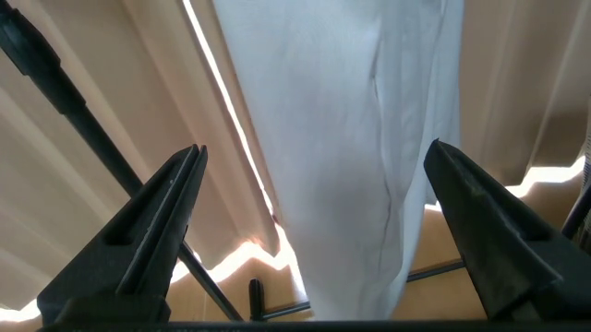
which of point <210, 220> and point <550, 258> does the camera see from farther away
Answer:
point <210, 220>
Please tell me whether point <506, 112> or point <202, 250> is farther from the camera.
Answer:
point <202, 250>
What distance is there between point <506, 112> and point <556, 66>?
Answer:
131 millimeters
